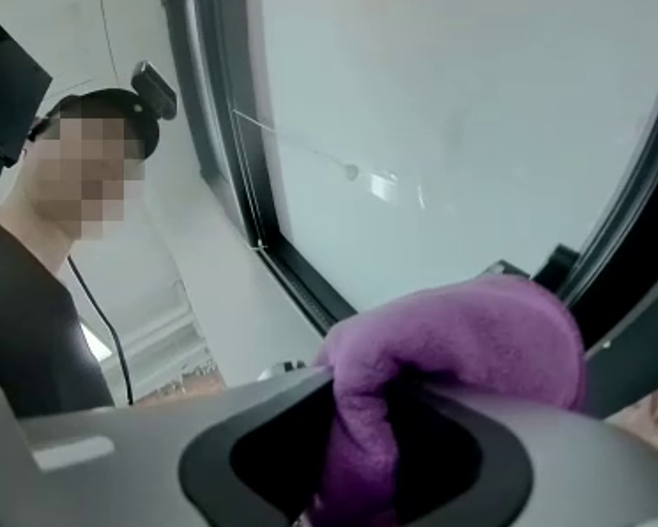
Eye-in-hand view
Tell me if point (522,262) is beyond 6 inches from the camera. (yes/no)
Yes
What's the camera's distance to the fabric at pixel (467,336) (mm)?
89 millimeters
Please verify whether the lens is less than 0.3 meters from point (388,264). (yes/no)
No
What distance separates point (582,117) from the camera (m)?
0.143 meters
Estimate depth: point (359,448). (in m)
0.091 meters
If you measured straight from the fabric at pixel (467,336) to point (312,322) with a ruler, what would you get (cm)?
67.8 centimeters
